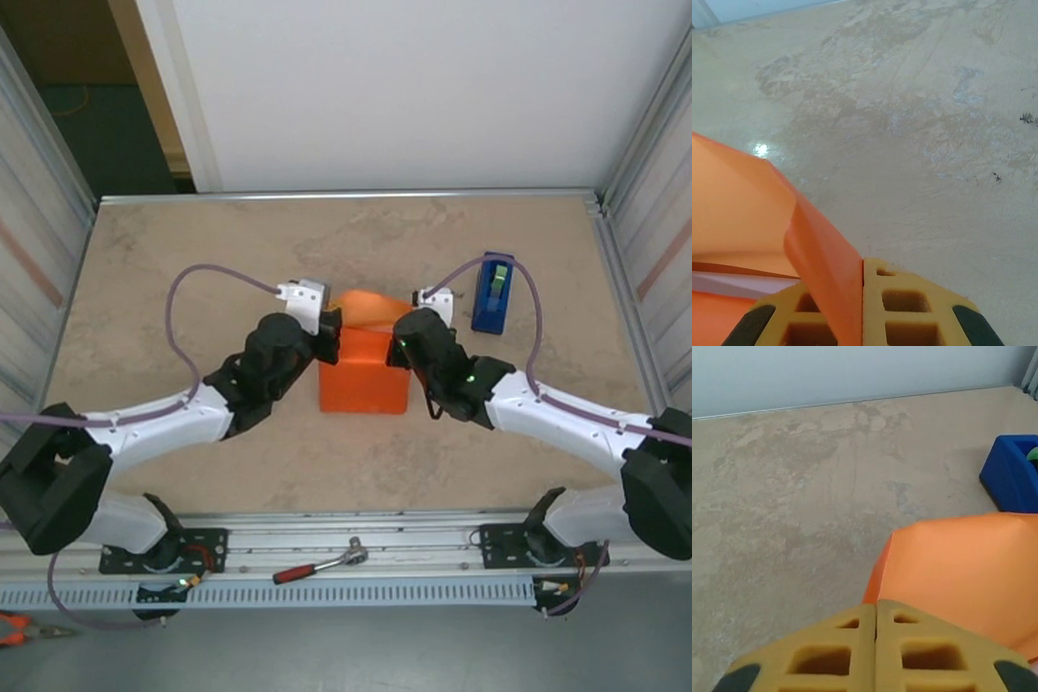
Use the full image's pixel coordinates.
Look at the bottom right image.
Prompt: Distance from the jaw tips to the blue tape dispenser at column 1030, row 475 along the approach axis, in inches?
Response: around 11.2 inches

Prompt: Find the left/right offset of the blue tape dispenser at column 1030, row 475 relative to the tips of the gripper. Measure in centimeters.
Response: 16.1 centimeters right

